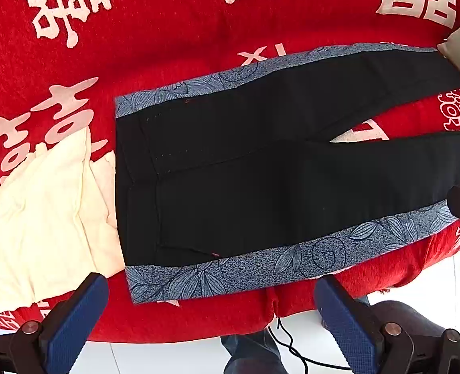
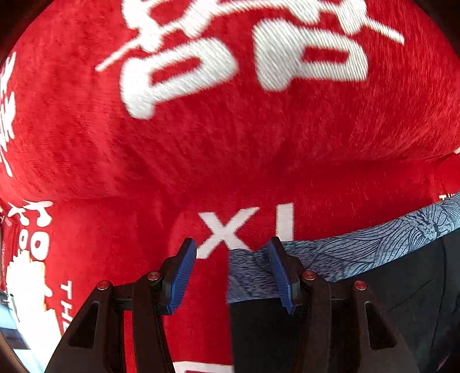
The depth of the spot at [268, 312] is 8.9cm.
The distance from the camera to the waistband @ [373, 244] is 9.0cm.
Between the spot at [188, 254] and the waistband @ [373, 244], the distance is 12.7cm.
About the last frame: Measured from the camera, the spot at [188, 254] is 10.1cm away.
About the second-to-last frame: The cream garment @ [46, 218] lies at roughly 41.4cm from the camera.
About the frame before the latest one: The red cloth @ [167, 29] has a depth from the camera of 45.0cm.
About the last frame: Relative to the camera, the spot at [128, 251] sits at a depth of 17.1cm.
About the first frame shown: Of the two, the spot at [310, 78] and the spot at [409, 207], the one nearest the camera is the spot at [409, 207].
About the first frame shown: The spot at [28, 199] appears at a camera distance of 42.8cm.
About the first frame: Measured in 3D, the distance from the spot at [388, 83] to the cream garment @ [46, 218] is 76.4cm.
